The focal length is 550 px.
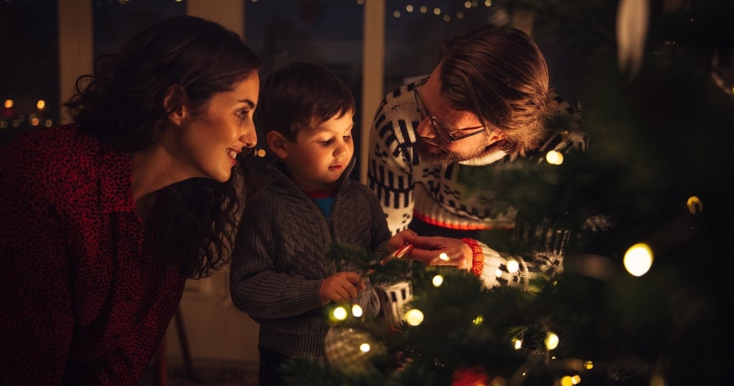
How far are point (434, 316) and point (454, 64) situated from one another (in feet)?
2.54

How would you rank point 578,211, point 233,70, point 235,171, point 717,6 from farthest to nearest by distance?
point 235,171 > point 233,70 > point 578,211 > point 717,6

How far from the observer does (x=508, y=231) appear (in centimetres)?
60

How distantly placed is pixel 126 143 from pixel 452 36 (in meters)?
1.48

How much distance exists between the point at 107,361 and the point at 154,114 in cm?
55

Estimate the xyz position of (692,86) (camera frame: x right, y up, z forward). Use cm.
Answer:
(27, 9, 46)

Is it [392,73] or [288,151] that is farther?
[392,73]

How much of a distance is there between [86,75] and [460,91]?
30.6 inches

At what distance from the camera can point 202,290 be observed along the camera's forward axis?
94.6 inches

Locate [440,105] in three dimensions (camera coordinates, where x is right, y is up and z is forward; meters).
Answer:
(0.16, 0.20, 1.24)

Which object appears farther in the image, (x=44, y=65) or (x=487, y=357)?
(x=44, y=65)

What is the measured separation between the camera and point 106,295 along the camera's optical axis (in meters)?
1.07

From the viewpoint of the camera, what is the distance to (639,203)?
480mm

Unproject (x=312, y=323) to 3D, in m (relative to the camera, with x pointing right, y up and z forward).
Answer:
(-0.11, -0.26, 1.12)

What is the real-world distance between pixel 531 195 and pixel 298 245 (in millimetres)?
660

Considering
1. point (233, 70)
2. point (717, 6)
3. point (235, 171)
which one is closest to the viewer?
point (717, 6)

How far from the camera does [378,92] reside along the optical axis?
7.34 feet

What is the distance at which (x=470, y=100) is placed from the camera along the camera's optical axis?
1202mm

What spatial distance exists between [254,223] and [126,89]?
350mm

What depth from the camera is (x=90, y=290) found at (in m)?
1.04

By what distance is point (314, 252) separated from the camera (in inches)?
44.1

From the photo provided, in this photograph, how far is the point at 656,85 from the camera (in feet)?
1.50

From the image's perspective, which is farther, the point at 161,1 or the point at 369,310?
the point at 161,1
